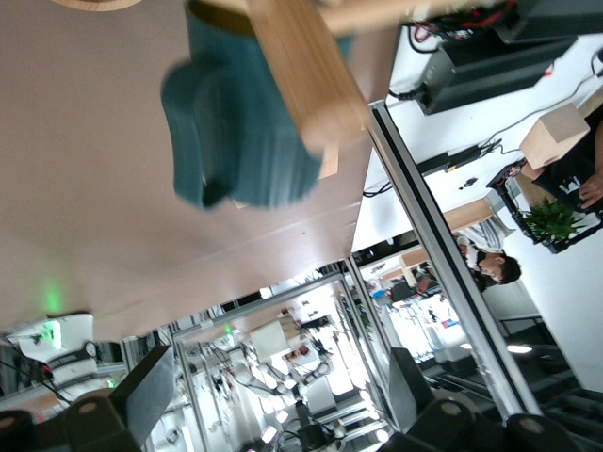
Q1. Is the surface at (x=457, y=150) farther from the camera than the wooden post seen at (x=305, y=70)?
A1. Yes

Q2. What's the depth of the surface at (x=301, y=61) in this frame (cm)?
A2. ~11.8 cm

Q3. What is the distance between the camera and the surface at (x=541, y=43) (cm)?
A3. ~58.8 cm

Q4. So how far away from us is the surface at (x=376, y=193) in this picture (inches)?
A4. ~43.1 in

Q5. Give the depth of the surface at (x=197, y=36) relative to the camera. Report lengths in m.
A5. ~0.147 m

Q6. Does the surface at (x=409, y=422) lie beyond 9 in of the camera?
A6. No

